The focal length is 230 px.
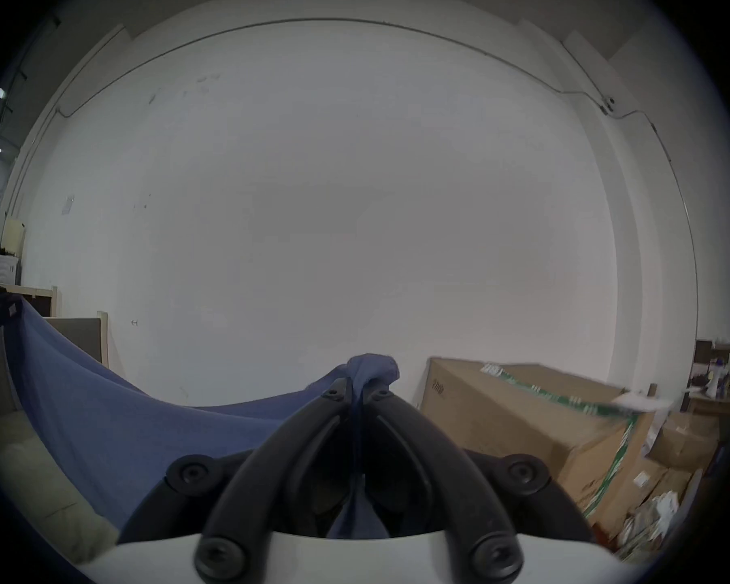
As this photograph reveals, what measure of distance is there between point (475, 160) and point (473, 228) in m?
0.325

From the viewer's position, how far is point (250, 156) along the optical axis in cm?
77.4

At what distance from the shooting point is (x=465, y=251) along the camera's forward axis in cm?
78.0

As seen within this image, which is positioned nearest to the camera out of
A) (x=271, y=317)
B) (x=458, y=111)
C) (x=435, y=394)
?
(x=435, y=394)

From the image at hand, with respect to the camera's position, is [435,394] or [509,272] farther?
[509,272]

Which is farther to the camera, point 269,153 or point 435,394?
point 269,153

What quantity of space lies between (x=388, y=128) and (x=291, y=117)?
1.440 ft

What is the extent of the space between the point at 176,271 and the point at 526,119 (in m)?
1.916

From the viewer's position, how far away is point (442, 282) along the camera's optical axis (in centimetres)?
77.2

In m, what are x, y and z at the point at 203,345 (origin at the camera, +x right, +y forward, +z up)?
(-0.616, 0.724, -0.210)

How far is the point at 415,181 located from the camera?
0.788 meters

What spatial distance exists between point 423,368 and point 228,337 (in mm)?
705

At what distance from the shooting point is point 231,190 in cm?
76.2

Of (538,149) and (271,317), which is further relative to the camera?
(538,149)

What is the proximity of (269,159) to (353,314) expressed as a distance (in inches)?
27.50

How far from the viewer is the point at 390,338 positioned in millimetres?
756

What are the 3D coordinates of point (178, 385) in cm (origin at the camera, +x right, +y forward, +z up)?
(-78.2, 70.5, -40.4)

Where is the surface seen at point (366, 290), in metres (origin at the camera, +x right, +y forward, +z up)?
(0.005, 0.761, 0.004)

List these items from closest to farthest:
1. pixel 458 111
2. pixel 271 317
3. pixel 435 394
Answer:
1. pixel 435 394
2. pixel 271 317
3. pixel 458 111

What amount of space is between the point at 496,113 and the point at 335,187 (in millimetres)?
979

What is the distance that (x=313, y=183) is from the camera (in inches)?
30.50

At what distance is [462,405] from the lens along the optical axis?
51.3cm

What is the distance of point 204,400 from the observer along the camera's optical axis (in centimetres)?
70.9
